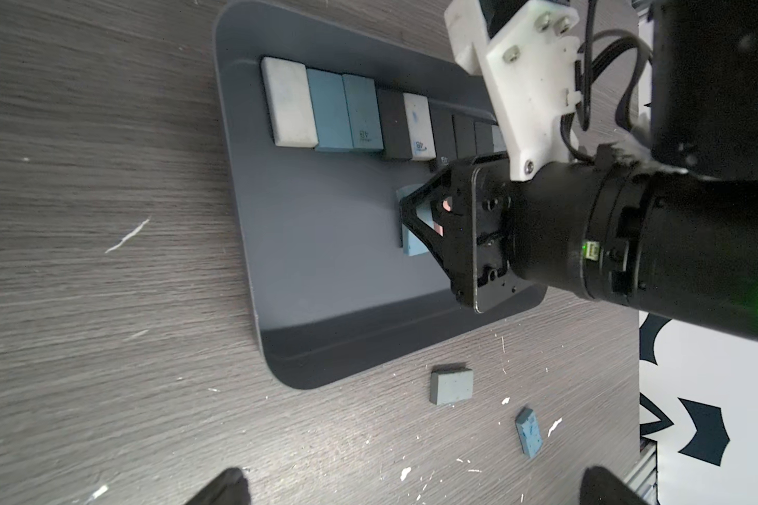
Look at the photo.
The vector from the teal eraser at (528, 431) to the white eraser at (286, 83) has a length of 14.7 inches.
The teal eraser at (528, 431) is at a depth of 15.0 inches.
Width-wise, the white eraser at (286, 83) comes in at 1.0 inches.
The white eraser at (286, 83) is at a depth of 8.0 inches.
